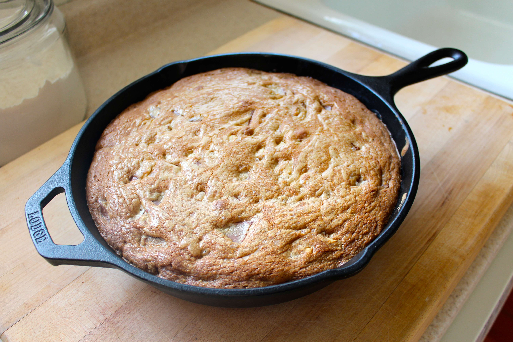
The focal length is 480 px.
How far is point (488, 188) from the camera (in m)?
0.52
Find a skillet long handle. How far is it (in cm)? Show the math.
Position in the image: (415, 72)
Edges: (367, 86), (466, 55)
Size in the image = √((466 − 367)² + (86 − 55)²) = 104 px
Real size ≈ 11.0 cm
Distance from the camera = focal length × real size / size in the image = 480 × 11.0 / 104 = 50.8 cm
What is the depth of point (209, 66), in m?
0.56
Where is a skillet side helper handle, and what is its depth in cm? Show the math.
Position in the image: (44, 239)
Edges: (37, 191), (83, 265)
Size in the image = √((83 − 37)² + (265 − 191)²) = 87 px
Real size ≈ 6.9 cm
Distance from the camera = focal length × real size / size in the image = 480 × 6.9 / 87 = 38.1 cm
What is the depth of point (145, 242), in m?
0.41
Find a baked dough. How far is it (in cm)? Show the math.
Position in the image: (243, 178)
Edges: (86, 188), (399, 168)
Size in the image = √((399 − 86)² + (188 − 168)²) = 314 px
Real size ≈ 28.5 cm
Distance from the camera = focal length × real size / size in the image = 480 × 28.5 / 314 = 43.6 cm
